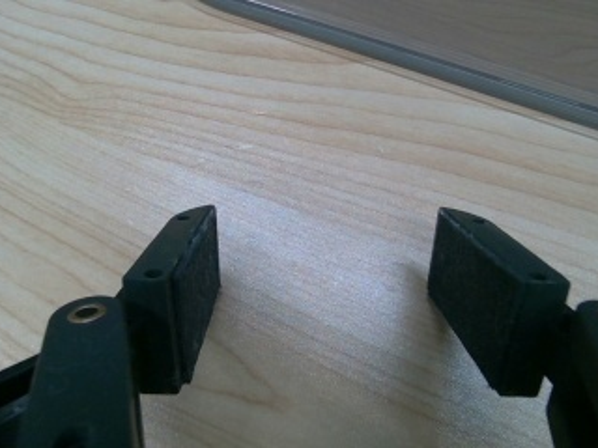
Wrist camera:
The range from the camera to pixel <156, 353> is 6.6 cm.
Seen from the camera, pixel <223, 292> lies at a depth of 10.5 cm.
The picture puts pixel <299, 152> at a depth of 12.8 cm.
